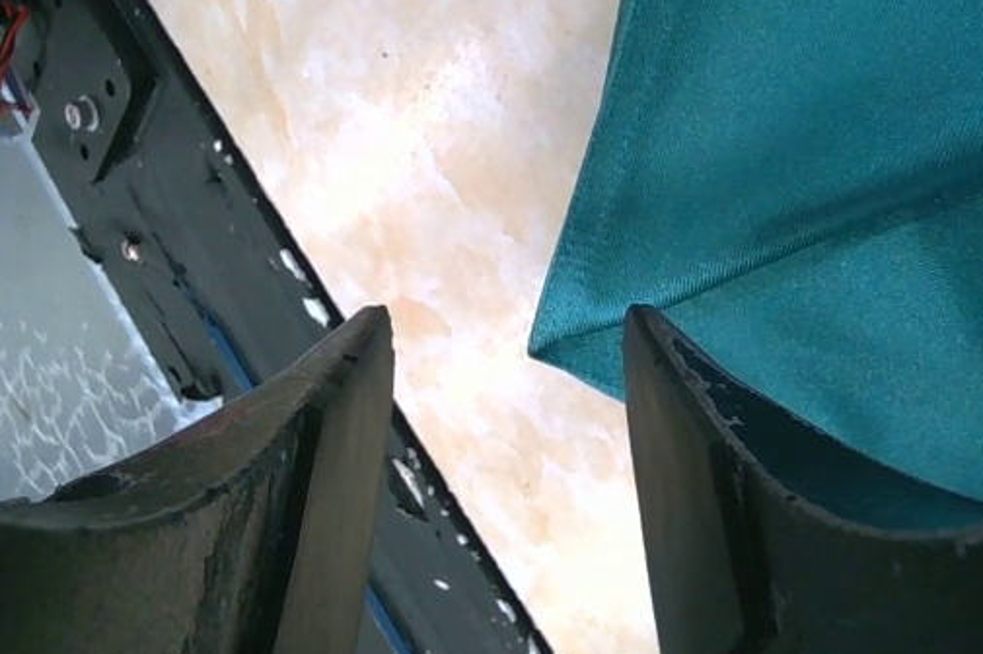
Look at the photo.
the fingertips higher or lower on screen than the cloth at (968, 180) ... Lower
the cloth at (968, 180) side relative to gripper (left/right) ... Right
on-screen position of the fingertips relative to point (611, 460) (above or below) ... Above
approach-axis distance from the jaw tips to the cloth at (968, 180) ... 0.4 inches
